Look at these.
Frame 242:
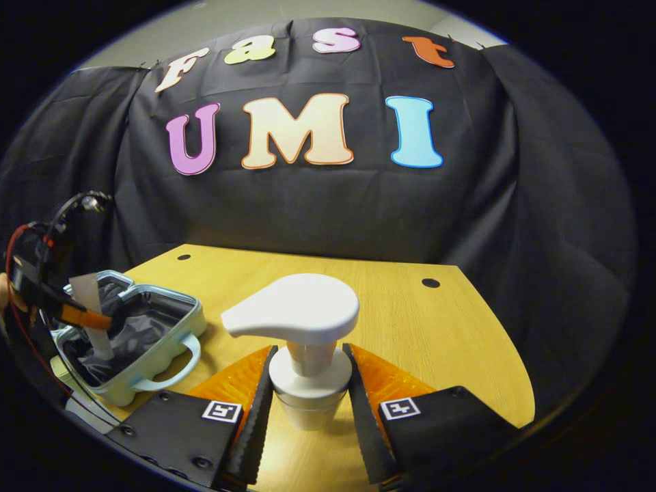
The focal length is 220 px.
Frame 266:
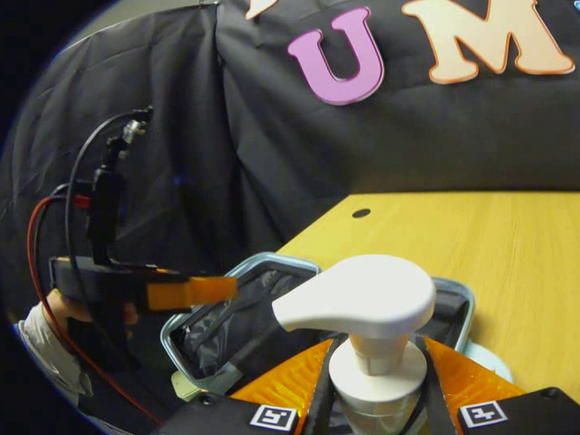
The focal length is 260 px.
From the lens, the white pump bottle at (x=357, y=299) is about 7.5 centimeters away.
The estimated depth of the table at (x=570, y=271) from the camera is 21.6 centimeters.
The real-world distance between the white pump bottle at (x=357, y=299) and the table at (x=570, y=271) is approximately 44.6 centimeters.
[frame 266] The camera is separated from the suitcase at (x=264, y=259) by 64.0 centimeters.
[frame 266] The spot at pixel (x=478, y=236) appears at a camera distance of 41.8 centimeters.
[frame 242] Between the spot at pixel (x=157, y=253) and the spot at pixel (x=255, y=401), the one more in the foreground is the spot at pixel (x=255, y=401).
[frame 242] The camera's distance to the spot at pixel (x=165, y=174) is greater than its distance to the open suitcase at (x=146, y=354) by 48.7 centimeters.
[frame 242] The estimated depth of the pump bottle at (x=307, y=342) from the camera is 7.5 centimeters.
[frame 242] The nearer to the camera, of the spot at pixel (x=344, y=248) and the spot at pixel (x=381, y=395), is the spot at pixel (x=381, y=395).
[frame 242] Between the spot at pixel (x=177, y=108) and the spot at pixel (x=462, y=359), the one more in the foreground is the spot at pixel (x=462, y=359).
